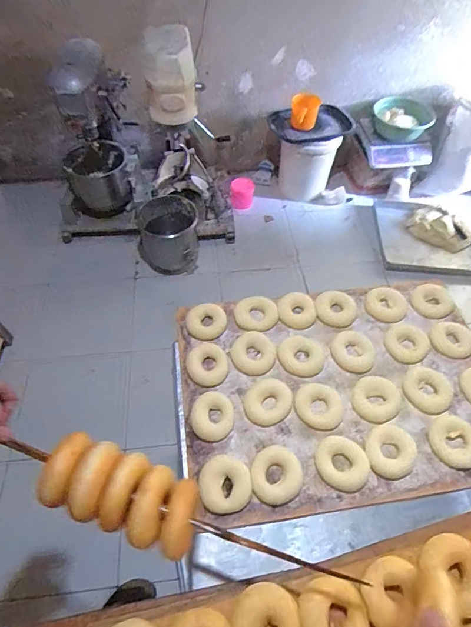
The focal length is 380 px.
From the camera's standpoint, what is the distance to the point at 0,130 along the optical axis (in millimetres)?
1851

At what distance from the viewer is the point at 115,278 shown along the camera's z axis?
6.131ft

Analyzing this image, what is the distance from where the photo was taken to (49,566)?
3.903ft

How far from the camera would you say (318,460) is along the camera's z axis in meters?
0.634

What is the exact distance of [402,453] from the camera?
2.111 ft

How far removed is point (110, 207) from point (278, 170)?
0.952 meters

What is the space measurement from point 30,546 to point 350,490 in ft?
3.735

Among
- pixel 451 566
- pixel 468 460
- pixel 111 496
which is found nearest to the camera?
pixel 111 496

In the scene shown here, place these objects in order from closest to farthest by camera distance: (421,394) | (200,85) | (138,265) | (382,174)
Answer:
(421,394) → (200,85) → (138,265) → (382,174)

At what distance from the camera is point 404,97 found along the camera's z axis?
2.125m

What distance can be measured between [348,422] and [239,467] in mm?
210

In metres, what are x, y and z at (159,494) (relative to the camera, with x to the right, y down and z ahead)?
(-0.092, 0.219, 0.461)

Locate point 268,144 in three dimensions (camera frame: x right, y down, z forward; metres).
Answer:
(0.175, -0.905, 2.033)

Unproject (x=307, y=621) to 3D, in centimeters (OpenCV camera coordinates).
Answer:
(8.8, 37.7, 46.5)

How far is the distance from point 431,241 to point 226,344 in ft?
5.499

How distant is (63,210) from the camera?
5.898 feet

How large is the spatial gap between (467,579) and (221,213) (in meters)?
1.819

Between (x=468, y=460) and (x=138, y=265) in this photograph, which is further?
(x=138, y=265)

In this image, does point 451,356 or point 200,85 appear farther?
point 200,85

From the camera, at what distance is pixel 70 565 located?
1.198m

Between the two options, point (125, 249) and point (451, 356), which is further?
point (125, 249)

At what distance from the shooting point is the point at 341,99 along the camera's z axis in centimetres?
211.9

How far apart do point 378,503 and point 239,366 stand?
324 millimetres
